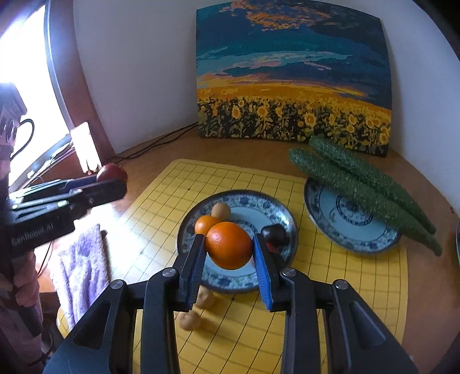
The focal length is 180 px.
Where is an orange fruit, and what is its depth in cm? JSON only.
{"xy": [229, 244], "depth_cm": 10.6}
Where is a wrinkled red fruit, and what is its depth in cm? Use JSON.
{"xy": [111, 172], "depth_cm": 13.2}
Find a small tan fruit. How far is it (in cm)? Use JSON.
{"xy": [189, 321], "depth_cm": 13.2}
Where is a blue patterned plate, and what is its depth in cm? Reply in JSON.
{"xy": [342, 221], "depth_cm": 20.7}
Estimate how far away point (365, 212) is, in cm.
20.7
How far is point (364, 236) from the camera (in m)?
0.182
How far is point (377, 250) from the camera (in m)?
0.152
